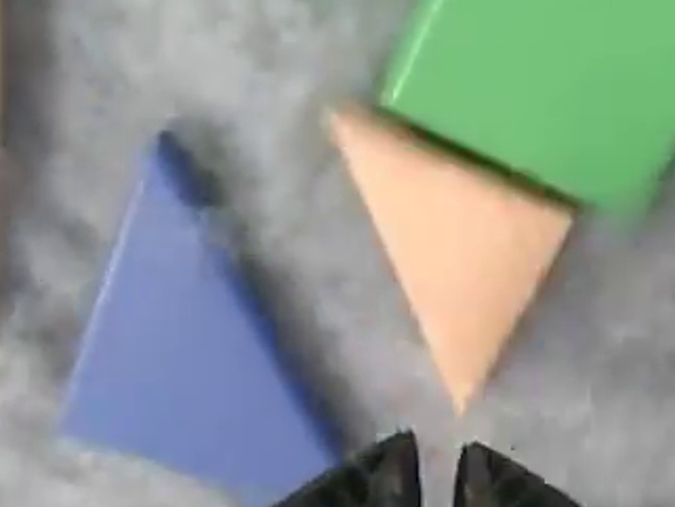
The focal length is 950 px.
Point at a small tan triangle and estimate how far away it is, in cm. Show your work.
Location: (474, 240)
Opposite edges: (392, 263), (541, 196)
Size in the image = sqrt((541 - 392)^2 + (263 - 196)^2) = 163 px
Real size: about 2.1 cm
Depth = focal length * real size / size in the image = 950 * 2.1 / 163 = 12.2 cm
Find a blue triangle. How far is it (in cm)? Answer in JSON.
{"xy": [179, 379], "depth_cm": 13.3}
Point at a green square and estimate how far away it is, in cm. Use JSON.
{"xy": [587, 15], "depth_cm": 10.8}
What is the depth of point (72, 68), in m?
0.122
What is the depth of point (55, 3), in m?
0.119
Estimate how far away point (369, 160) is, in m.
0.117
